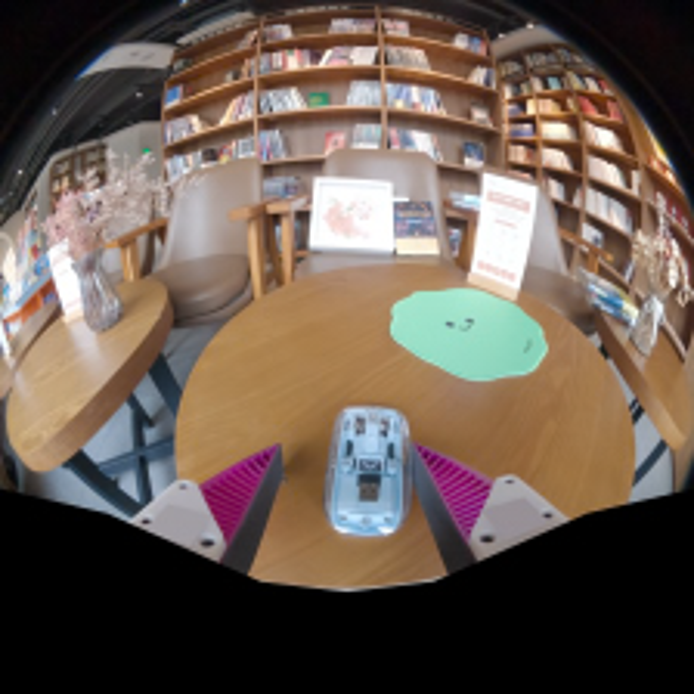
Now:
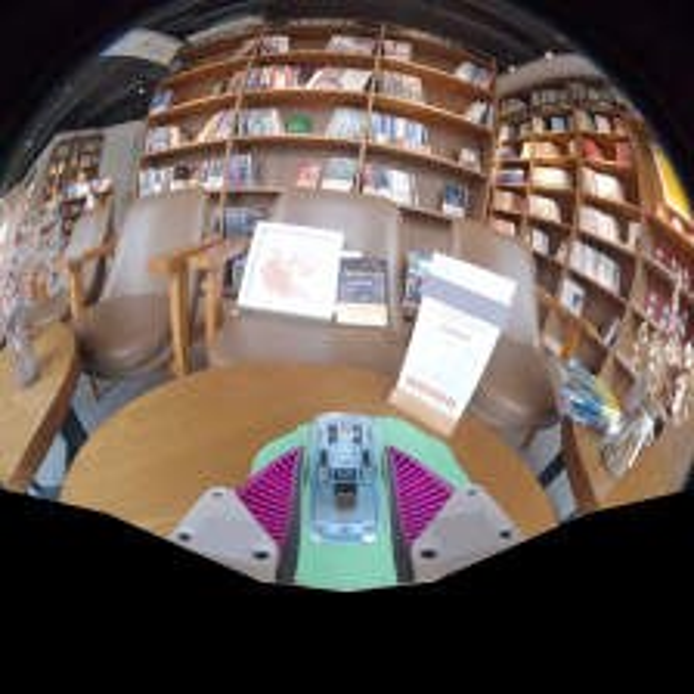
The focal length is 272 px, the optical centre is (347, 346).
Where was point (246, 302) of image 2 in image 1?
[317, 243]
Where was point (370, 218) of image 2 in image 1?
[411, 168]
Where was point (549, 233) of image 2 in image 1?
[564, 181]
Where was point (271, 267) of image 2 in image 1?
[333, 214]
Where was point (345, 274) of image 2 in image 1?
[398, 215]
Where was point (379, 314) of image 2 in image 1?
[432, 245]
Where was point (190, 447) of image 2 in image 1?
[333, 311]
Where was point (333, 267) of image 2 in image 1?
[387, 210]
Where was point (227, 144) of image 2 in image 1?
[254, 122]
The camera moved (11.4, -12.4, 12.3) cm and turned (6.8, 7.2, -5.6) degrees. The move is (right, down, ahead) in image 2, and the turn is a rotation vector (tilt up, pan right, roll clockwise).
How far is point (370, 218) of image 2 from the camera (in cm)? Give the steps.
Same point in image 1: (411, 168)
Lens distortion: too large to triangulate
Depth by eye ≈ 86.3 cm
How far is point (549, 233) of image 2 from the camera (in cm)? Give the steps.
Same point in image 1: (564, 181)
Lens distortion: too large to triangulate
Depth by eye ≈ 210.4 cm
